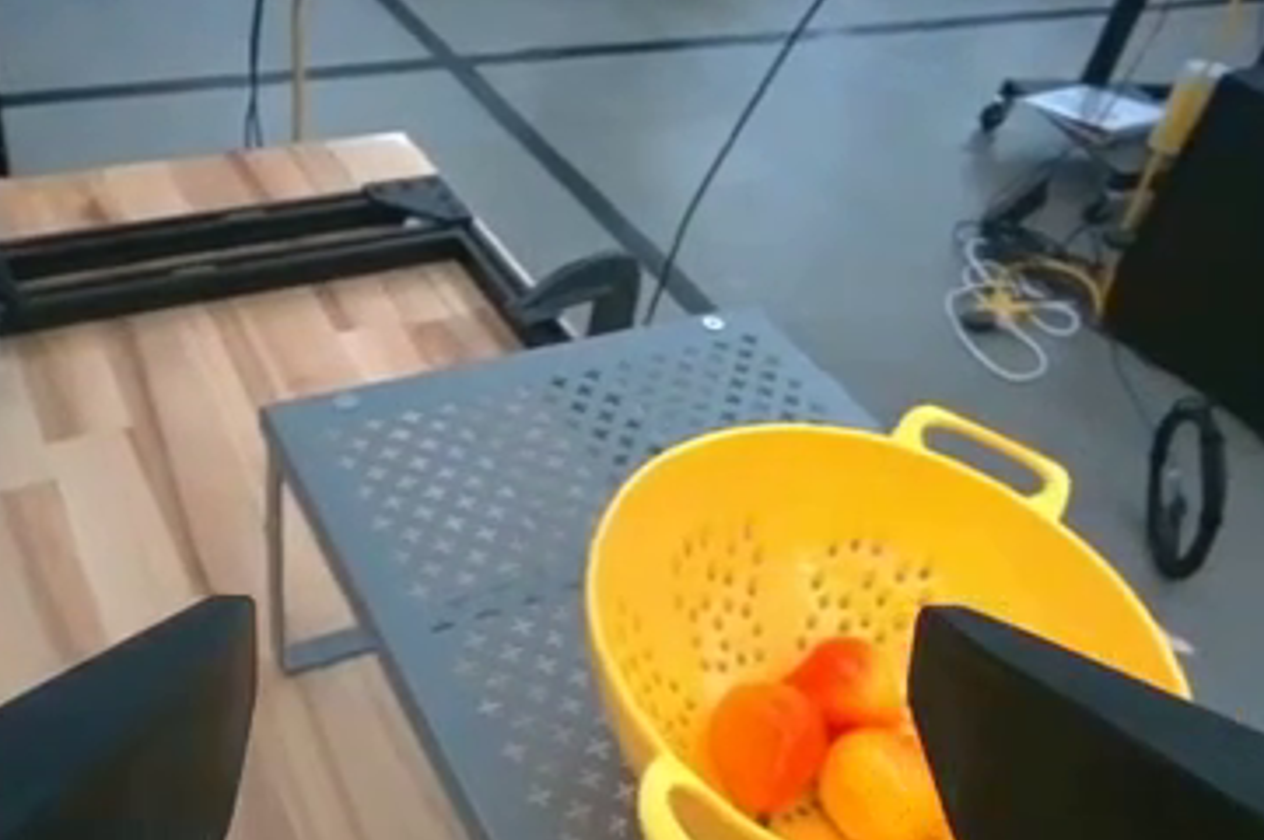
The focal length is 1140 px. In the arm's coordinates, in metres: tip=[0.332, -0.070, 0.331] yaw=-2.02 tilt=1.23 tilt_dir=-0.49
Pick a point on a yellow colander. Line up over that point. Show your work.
Yellow colander: pixel (789, 554)
Where the gripper would land: below the picture
Gap right in the picture: about 0.097 m
Gap up in the picture: about 0.178 m
Picture right, in the arm's axes = (cos(yaw), sin(yaw)) = (cos(-2.02), sin(-2.02)) = (-0.434, -0.901)
Picture up, in the arm's axes = (-sin(yaw), cos(yaw)) = (0.901, -0.434)
Move = gap right * picture right + gap up * picture up = 0.097 * (-0.434, -0.901) + 0.178 * (0.901, -0.434) = (0.118, -0.165) m
Target = tip + move = (0.332, -0.070) + (0.118, -0.165) = (0.450, -0.235) m
Length of the move = sqrt(0.118^2 + (-0.165)^2) = 0.203 m
Lined up before the move (within 0.02 m)? 0.203 >= 0.02, so no
